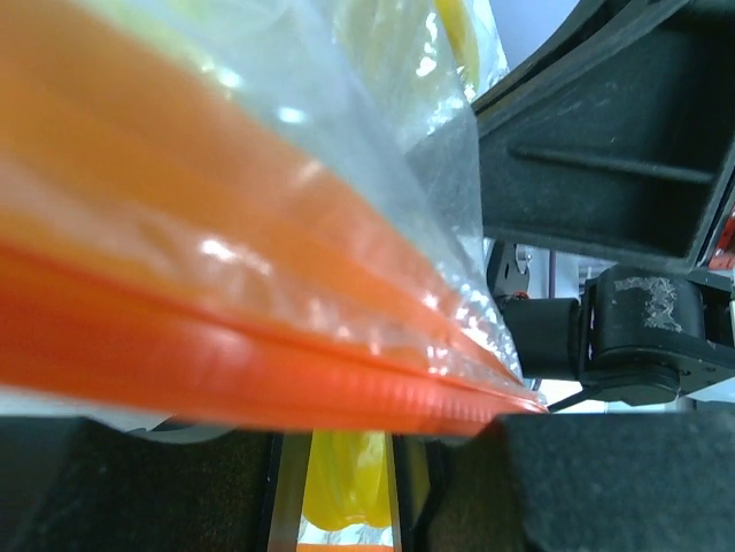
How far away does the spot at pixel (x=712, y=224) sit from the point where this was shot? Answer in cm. 11.2
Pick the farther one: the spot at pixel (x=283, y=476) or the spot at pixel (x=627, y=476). spot at pixel (x=283, y=476)
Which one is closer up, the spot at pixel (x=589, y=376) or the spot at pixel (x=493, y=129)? spot at pixel (x=493, y=129)
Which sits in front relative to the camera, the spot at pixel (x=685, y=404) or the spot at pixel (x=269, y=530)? spot at pixel (x=269, y=530)
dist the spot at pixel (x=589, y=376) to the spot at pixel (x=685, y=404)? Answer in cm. 5.7
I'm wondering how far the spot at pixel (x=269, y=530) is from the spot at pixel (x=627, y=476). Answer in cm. 6.1
